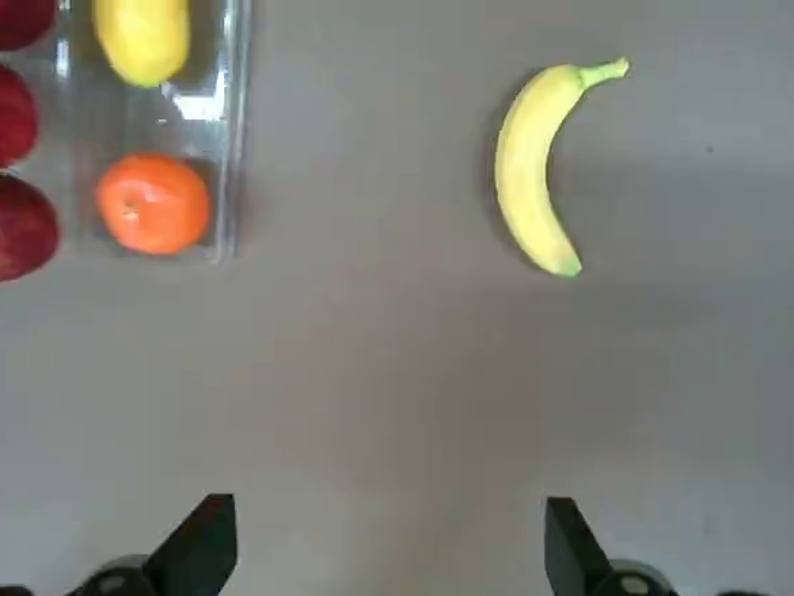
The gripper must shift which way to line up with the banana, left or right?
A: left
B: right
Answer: B
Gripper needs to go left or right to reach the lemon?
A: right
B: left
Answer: B
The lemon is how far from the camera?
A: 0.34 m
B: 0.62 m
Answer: A
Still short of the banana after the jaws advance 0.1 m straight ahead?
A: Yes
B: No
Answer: A
